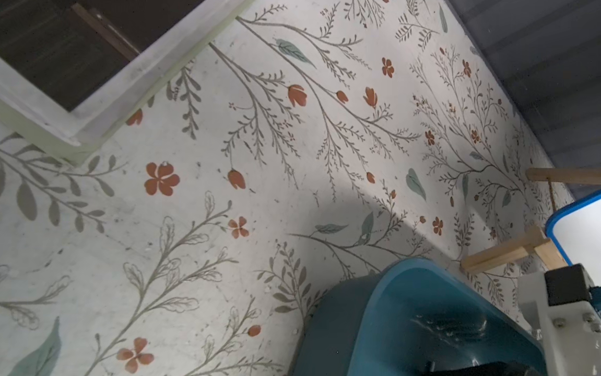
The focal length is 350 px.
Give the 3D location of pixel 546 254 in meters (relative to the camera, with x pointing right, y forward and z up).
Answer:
(0.201, 0.254, -0.050)

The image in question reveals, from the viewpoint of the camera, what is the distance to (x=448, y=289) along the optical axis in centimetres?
21.0

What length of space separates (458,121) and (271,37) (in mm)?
220

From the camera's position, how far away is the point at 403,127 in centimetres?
30.4

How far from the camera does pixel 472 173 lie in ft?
1.17

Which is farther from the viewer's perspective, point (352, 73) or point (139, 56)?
point (352, 73)

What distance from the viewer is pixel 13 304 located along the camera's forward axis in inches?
5.98

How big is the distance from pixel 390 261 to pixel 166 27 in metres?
0.20

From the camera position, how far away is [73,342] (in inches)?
6.22

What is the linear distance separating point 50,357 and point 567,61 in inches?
21.99

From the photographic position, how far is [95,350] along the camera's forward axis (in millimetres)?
161

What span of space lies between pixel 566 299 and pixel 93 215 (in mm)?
266

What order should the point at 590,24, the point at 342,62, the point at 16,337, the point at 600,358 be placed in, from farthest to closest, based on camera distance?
the point at 590,24
the point at 342,62
the point at 600,358
the point at 16,337

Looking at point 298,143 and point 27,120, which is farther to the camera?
point 298,143

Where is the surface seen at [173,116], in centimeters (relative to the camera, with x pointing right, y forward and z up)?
(-6.3, 19.9, 3.3)

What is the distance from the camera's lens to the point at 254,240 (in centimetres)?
20.9

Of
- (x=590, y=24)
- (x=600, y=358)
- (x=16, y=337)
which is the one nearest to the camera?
(x=16, y=337)

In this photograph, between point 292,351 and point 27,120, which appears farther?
point 292,351

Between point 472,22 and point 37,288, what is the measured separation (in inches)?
19.20

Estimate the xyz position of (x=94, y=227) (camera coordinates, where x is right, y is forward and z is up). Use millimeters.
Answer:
(-87, 171, -17)

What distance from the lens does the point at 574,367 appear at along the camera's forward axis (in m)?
0.18

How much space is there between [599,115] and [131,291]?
1.941 ft

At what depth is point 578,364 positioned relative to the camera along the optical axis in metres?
0.18
